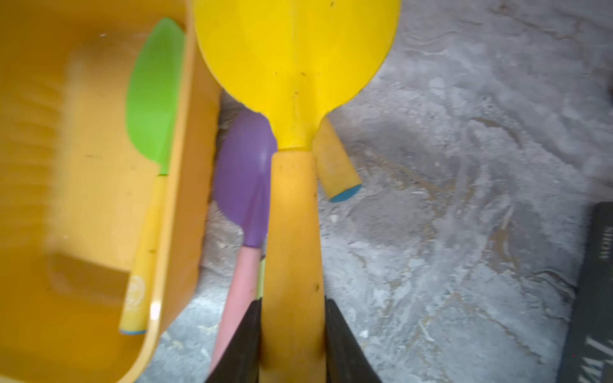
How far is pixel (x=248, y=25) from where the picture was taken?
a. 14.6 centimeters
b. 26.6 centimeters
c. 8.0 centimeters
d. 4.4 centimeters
c. 8.0 centimeters
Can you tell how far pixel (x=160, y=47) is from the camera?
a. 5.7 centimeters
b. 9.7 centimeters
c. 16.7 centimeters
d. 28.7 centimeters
c. 16.7 centimeters
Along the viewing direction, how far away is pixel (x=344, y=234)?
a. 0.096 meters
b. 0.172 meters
b. 0.172 meters
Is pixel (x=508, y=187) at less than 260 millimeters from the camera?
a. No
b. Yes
b. Yes
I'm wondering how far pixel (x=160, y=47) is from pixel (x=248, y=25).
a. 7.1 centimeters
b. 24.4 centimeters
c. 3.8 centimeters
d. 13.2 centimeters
d. 13.2 centimeters
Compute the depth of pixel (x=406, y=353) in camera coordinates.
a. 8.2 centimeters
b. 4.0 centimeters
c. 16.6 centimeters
c. 16.6 centimeters
